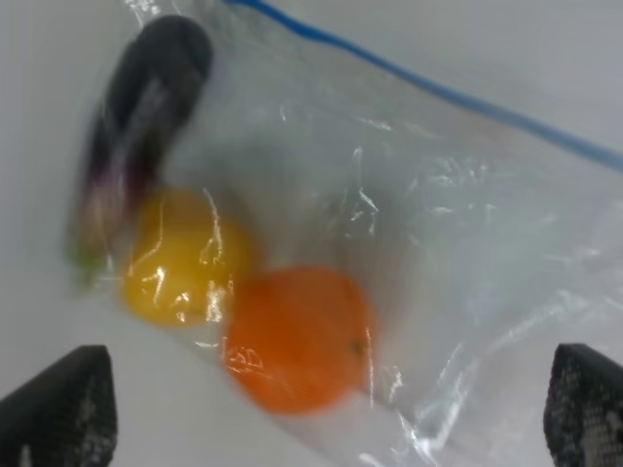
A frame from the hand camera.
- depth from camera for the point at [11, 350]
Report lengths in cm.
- The depth of the point at [11, 350] is 40.1 centimeters.
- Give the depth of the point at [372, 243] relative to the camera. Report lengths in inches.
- Looking through the camera, the point at [372, 243] is about 12.7 inches away.
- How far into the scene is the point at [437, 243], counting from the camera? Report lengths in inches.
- The point at [437, 243] sits 12.4 inches from the camera.
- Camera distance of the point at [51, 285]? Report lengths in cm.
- The range from the camera to the point at [51, 285] is 39.2 centimeters.
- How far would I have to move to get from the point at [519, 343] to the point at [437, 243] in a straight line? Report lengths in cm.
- The point at [519, 343] and the point at [437, 243] are 6.4 centimeters apart.
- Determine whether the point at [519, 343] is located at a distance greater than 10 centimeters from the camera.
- yes
